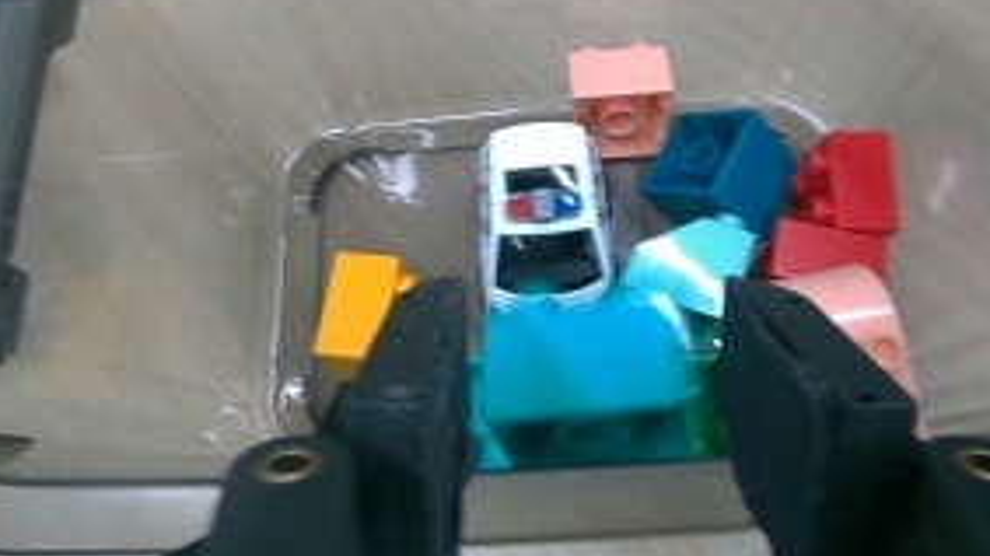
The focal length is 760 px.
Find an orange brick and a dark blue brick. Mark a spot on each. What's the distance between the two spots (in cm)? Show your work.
Orange brick: at (358, 305), depth: about 21.7 cm
Dark blue brick: at (715, 169), depth: about 23.2 cm
Offset across the image: about 11.3 cm
Depth offset = 23.2 - 21.7 = 1.5 cm
Straight-line distance = sqrt(offset across the image^2 + depth offset^2) = sqrt(11.3^2 + 1.5^2) = 11.4 cm
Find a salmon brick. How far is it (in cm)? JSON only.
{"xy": [620, 96], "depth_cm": 23.7}
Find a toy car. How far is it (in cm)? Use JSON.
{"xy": [547, 208], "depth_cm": 21.5}
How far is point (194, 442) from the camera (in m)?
0.242
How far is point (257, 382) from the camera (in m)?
0.248
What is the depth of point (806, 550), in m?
0.072
